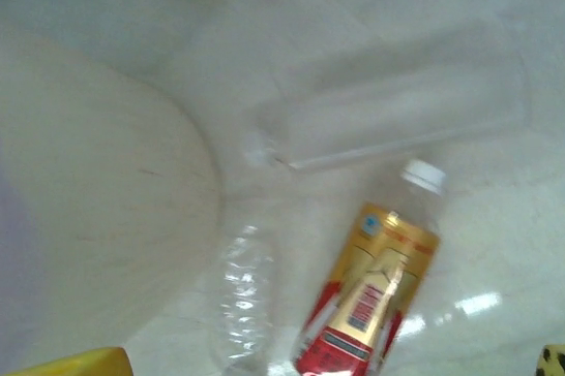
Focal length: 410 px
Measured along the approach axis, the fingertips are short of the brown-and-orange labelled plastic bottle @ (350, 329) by 155 millimetres.
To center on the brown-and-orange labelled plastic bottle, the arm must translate right.
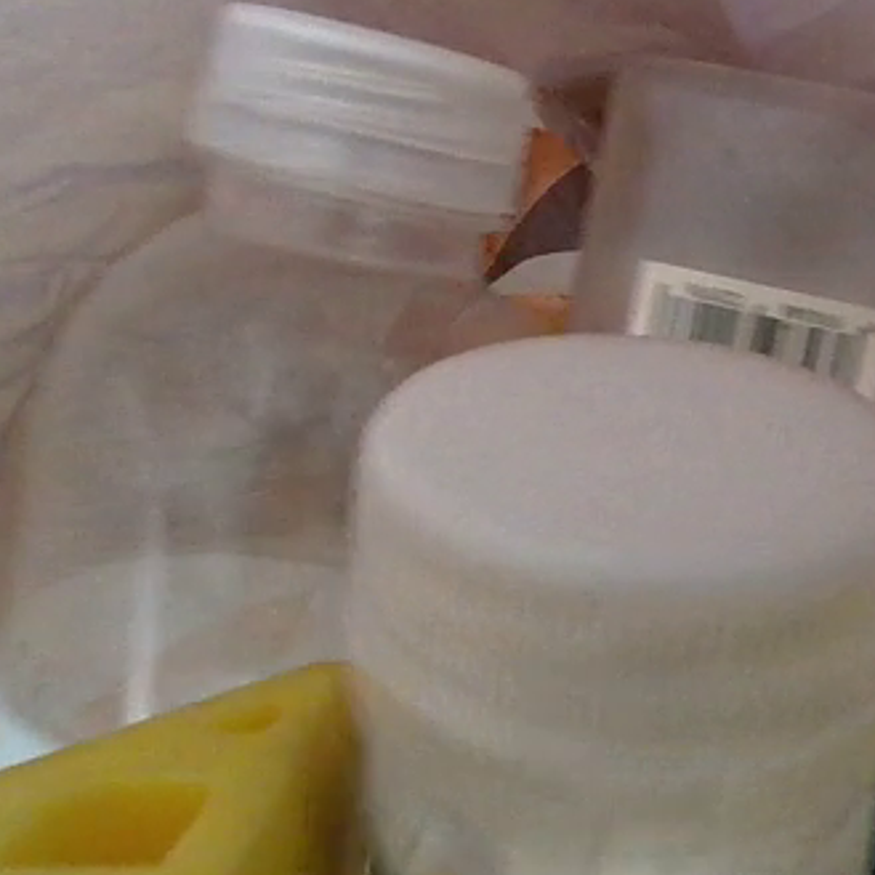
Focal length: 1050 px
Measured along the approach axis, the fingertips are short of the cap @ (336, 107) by 60 millimetres.
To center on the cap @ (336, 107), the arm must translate left.
